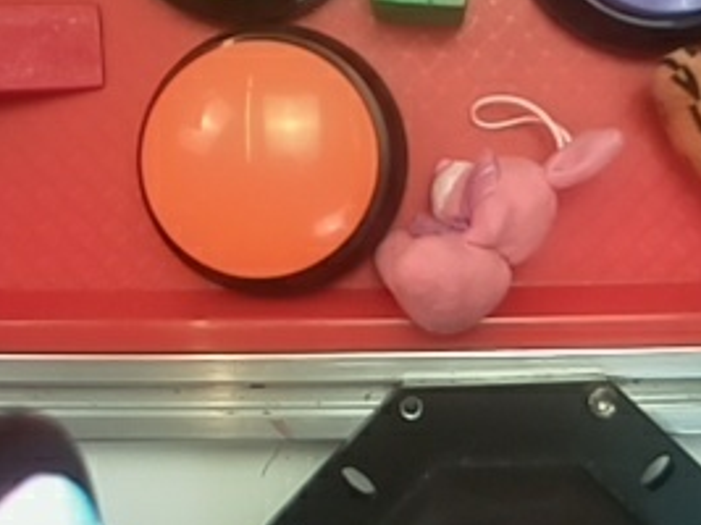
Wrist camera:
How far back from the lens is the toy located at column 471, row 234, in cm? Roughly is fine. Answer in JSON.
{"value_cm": 25}
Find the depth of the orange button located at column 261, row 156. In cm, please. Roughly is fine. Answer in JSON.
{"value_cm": 26}
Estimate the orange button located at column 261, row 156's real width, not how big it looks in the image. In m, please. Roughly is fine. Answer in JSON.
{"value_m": 0.08}
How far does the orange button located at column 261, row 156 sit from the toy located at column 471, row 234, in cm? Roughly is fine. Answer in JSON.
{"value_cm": 7}
